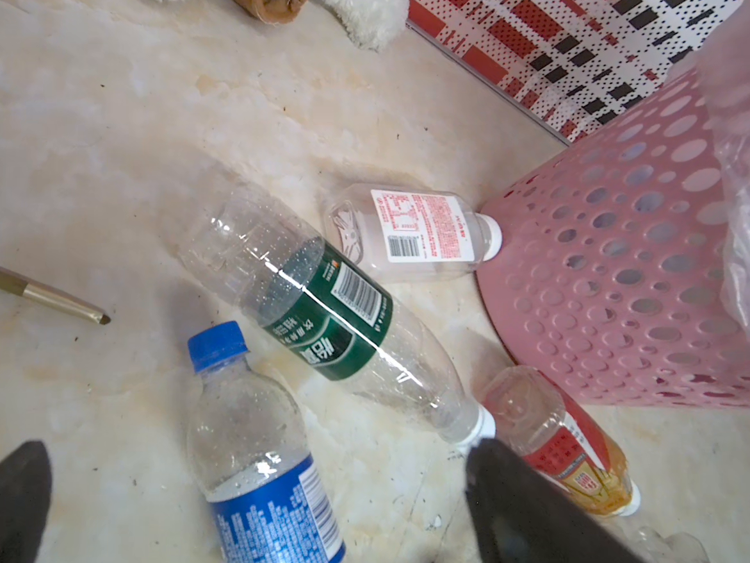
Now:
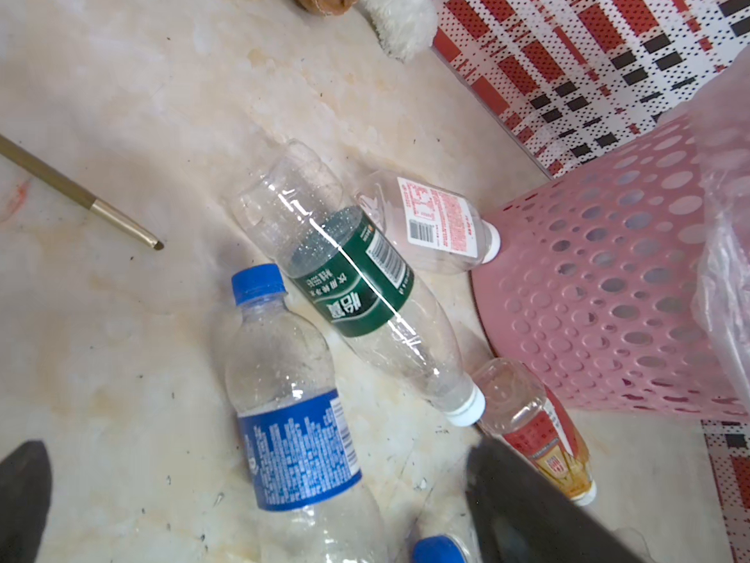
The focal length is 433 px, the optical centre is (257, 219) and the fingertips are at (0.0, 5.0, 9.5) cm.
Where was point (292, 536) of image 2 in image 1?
out of view
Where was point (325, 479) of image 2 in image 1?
out of view
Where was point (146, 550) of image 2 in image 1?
out of view
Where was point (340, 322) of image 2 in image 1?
[319, 367]
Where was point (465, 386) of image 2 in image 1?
[471, 411]
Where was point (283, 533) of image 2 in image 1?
out of view
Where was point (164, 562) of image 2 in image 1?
out of view
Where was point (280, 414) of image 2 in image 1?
[241, 501]
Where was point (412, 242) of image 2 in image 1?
[394, 261]
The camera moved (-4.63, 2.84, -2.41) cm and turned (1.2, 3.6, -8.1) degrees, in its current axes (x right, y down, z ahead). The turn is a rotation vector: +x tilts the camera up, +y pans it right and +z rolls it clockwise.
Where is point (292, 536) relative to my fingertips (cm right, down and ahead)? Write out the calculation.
In image 1: out of view, so can't triangulate
Depth ≈ 20.2 cm
Right of the camera ≈ 1.6 cm
Down from the camera ≈ 13.9 cm
Offset = (right, down, depth) - fingertips = (1.6, 13.9, 20.2) - (0.0, 5.0, 9.5) = (1.6, 8.9, 10.7) cm
Is that point where the fingertips would close? no
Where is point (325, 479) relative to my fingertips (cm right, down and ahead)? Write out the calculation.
In image 1: out of view, so can't triangulate
Depth ≈ 20.4 cm
Right of the camera ≈ 3.2 cm
Down from the camera ≈ 11.5 cm
Offset = (right, down, depth) - fingertips = (3.2, 11.5, 20.4) - (0.0, 5.0, 9.5) = (3.2, 6.5, 10.9) cm
Is that point where the fingertips would close? no
